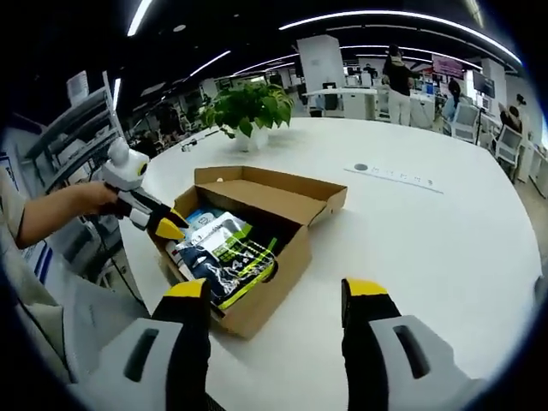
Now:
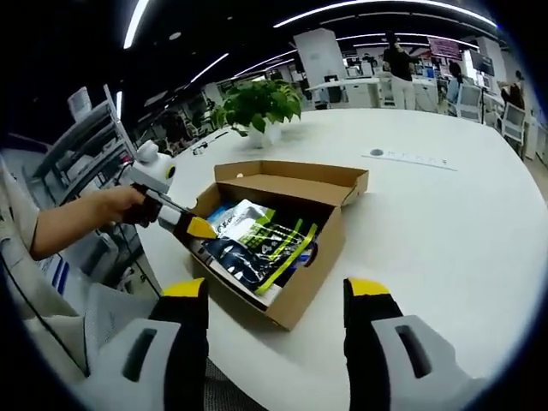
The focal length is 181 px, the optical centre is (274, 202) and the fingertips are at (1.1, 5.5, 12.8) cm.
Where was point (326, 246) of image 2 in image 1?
[288, 264]
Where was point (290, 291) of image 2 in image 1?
[247, 304]
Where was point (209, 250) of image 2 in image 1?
[183, 256]
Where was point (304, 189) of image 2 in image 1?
[278, 201]
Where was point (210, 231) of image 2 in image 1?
[178, 234]
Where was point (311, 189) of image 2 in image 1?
[284, 202]
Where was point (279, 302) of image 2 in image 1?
[236, 313]
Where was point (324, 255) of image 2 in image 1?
[285, 272]
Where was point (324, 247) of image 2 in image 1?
[286, 265]
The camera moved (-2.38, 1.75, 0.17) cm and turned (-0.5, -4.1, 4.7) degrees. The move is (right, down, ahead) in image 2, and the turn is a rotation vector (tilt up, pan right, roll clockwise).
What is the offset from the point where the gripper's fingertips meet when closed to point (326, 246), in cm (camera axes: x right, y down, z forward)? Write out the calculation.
Same point in image 1: (288, 264)
Lens distortion: too large to triangulate
Depth by eye ≈ 20.5 cm
Right of the camera ≈ 6.2 cm
Down from the camera ≈ 5.2 cm
From the fingertips = (right, down, depth) - fingertips = (6.2, 5.2, 20.5) - (1.1, 5.5, 12.8) = (5.1, -0.3, 7.7) cm
Would the fingertips close on that exact spot? no
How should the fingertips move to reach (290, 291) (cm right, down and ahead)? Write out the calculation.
Same point in image 1: (247, 304)
Lens distortion: too large to triangulate
Depth by eye ≈ 16.3 cm
Right of the camera ≈ 1.6 cm
Down from the camera ≈ 8.8 cm
From the fingertips = (right, down, depth) - fingertips = (1.6, 8.8, 16.3) - (1.1, 5.5, 12.8) = (0.5, 3.3, 3.5) cm
Would the fingertips close on that exact spot? no
